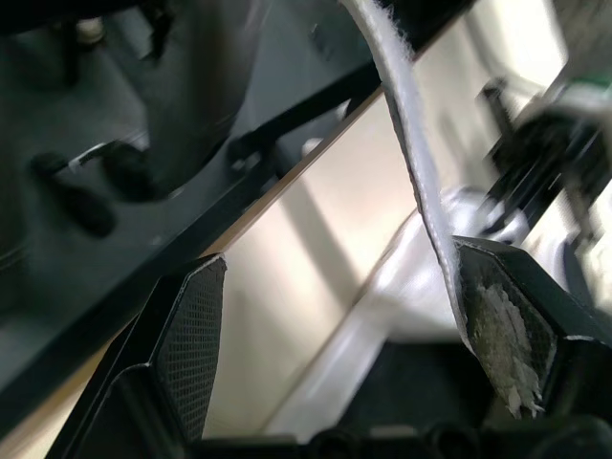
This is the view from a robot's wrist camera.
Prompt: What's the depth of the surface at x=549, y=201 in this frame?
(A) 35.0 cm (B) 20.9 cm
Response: B

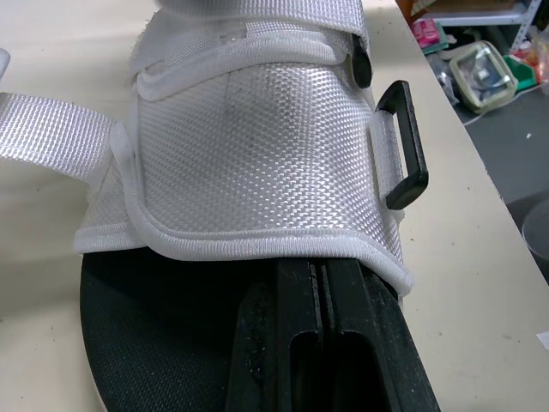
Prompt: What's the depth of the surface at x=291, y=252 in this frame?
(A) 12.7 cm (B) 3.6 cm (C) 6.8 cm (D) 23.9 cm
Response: C

